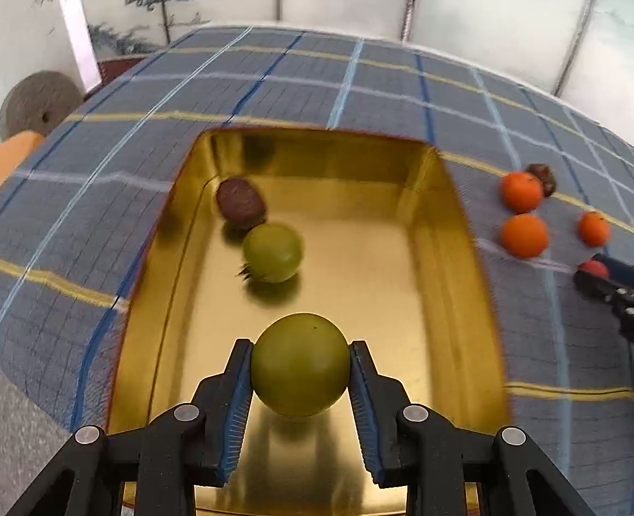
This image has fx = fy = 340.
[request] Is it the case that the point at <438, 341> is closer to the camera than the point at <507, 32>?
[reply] yes
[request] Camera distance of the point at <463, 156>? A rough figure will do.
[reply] Looks like 31 centimetres.
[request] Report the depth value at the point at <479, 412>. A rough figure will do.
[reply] 15 centimetres or so.
